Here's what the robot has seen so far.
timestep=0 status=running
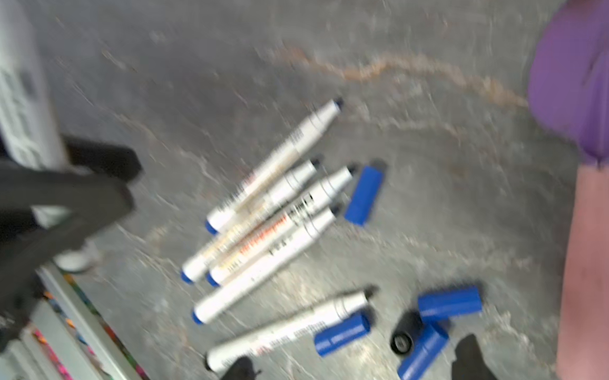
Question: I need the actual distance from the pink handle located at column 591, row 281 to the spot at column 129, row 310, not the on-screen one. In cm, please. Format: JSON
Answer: {"result_cm": 31}

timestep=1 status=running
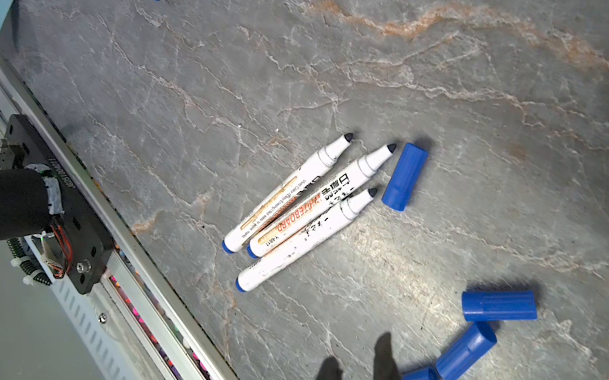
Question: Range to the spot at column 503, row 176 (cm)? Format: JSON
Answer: {"result_cm": 17}

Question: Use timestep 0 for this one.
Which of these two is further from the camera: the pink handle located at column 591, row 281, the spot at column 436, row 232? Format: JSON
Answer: {"result": "spot at column 436, row 232"}

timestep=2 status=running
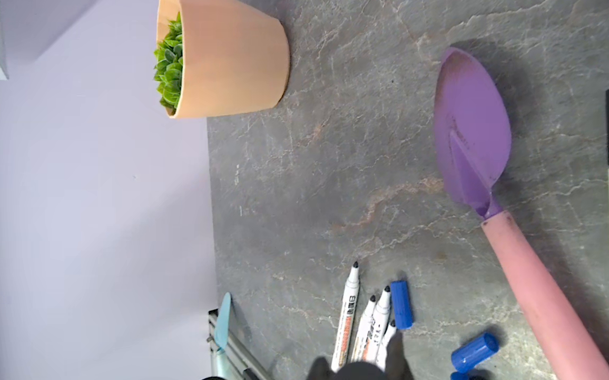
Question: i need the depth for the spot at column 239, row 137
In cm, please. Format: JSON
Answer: {"result_cm": 59}

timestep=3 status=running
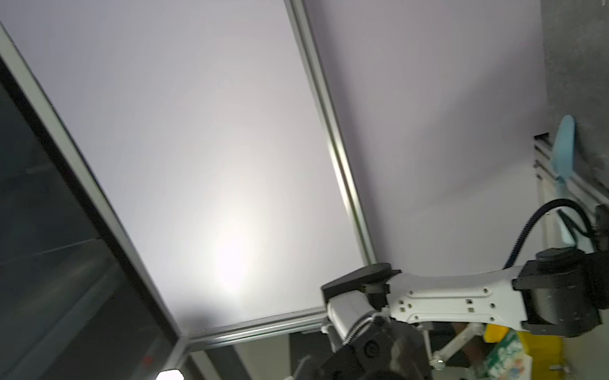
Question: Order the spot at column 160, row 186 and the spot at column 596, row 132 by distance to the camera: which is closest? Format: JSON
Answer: {"result": "spot at column 596, row 132"}

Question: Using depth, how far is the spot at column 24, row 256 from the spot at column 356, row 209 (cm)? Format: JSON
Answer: {"result_cm": 238}

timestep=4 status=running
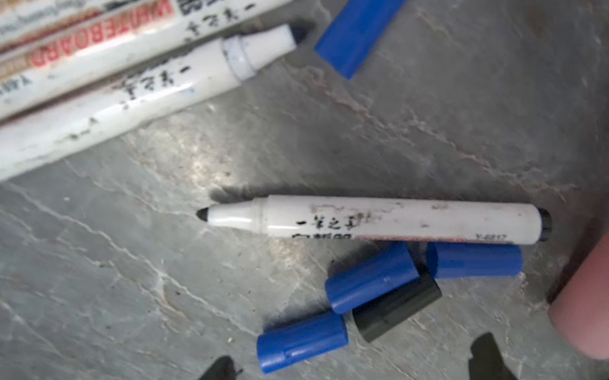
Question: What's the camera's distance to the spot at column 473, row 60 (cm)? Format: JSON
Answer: {"result_cm": 11}

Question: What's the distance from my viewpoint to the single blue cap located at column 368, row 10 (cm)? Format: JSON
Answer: {"result_cm": 10}

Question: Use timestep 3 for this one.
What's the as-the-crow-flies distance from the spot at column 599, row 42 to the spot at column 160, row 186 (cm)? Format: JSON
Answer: {"result_cm": 81}

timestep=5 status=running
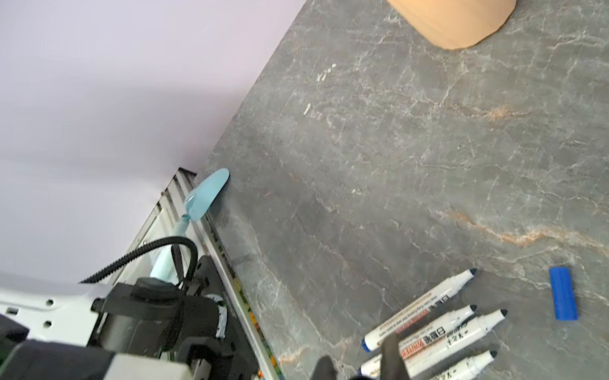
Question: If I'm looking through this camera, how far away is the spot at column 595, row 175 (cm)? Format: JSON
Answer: {"result_cm": 24}

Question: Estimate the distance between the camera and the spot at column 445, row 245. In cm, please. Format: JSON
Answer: {"result_cm": 31}

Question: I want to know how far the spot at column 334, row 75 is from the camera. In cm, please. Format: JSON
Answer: {"result_cm": 49}

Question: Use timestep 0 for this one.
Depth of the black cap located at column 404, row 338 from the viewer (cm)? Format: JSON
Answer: {"result_cm": 20}

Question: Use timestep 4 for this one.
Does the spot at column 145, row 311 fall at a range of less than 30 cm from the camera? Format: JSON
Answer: {"result": true}

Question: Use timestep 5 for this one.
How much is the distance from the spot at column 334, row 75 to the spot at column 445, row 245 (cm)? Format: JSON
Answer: {"result_cm": 28}

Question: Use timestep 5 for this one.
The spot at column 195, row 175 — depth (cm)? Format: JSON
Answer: {"result_cm": 73}

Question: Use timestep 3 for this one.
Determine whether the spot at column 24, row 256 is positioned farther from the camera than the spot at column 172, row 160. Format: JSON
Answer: {"result": true}

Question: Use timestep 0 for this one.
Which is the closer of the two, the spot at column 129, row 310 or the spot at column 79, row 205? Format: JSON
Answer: {"result": "spot at column 79, row 205"}

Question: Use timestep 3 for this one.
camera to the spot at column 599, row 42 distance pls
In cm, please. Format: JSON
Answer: {"result_cm": 37}

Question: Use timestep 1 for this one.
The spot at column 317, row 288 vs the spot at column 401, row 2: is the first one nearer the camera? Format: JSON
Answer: {"result": false}

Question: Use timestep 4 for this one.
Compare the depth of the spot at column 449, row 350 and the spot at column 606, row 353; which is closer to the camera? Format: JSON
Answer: {"result": "spot at column 606, row 353"}

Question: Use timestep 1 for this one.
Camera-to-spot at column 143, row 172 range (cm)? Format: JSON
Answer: {"result_cm": 33}

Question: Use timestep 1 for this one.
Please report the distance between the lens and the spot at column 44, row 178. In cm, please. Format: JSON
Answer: {"result_cm": 39}

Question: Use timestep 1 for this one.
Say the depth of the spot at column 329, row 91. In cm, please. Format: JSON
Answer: {"result_cm": 22}

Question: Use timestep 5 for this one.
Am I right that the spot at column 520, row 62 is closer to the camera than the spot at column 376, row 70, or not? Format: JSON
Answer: {"result": true}

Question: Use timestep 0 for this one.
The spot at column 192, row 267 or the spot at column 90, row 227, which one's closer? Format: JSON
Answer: {"result": "spot at column 90, row 227"}

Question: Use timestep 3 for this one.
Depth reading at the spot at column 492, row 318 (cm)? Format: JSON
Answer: {"result_cm": 43}

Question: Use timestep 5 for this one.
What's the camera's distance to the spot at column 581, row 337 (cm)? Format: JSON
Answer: {"result_cm": 23}

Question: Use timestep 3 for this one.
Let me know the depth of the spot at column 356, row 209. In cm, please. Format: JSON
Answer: {"result_cm": 73}

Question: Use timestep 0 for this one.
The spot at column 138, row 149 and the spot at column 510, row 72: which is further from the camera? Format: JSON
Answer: {"result": "spot at column 138, row 149"}

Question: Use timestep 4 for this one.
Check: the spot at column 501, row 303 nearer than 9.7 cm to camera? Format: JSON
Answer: {"result": false}

